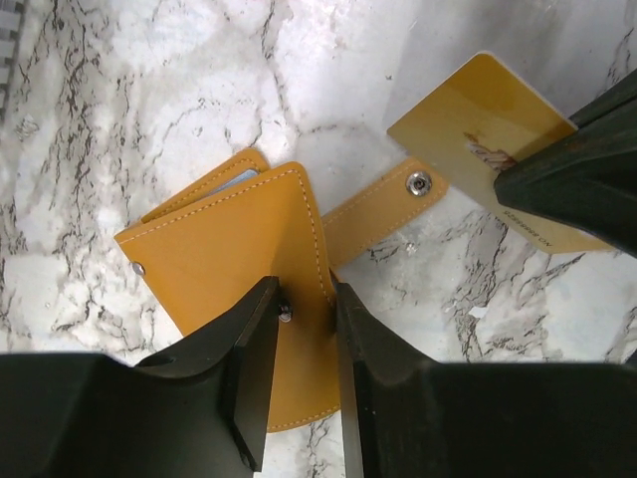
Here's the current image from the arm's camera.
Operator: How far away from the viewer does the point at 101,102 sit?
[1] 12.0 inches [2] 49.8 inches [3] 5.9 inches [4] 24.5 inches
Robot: [3]
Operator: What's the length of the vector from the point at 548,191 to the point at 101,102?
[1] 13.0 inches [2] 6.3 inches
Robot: [2]
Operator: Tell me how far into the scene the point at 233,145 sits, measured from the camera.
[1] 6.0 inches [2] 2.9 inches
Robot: [1]
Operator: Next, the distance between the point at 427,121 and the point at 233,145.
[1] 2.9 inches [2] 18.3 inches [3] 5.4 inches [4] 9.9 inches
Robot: [1]
